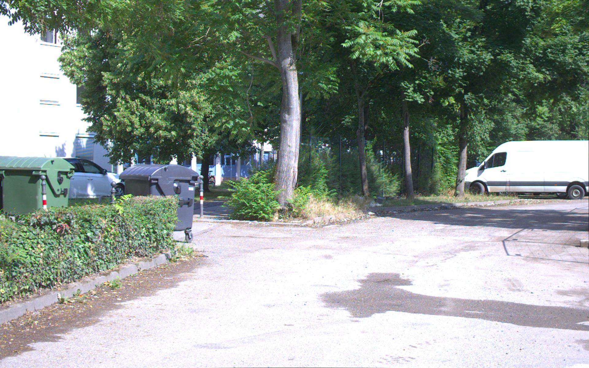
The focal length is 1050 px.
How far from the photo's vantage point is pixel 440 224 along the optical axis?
28399 millimetres

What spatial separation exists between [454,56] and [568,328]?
18866 mm

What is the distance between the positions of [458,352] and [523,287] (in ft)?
18.3

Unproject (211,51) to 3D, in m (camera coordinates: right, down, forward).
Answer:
(-2.08, -3.26, 26.84)

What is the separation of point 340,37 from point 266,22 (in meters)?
2.31

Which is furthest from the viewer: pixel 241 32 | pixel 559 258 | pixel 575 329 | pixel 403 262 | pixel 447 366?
pixel 241 32

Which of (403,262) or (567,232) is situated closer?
(403,262)

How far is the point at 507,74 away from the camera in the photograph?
115 feet

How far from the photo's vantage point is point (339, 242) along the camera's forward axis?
22323 millimetres

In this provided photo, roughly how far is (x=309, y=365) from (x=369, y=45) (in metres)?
16.4

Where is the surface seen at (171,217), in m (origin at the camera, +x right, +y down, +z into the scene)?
(-1.82, 0.55, 15.78)

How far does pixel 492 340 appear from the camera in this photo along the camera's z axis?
1026 centimetres

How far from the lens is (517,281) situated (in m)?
15.6

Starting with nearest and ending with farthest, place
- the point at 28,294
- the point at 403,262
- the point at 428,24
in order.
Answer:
the point at 28,294
the point at 403,262
the point at 428,24

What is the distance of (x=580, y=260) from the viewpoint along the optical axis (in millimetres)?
19351

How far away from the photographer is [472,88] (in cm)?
3830

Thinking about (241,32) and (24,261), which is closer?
(24,261)

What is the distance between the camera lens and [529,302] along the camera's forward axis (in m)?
13.3

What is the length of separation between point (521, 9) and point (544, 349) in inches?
1017

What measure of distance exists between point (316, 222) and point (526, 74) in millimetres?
15013

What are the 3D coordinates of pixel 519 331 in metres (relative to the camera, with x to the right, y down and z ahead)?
(2.35, 1.56, 10.89)

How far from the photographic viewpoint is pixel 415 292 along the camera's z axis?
14.0 metres

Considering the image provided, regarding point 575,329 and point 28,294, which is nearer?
point 28,294
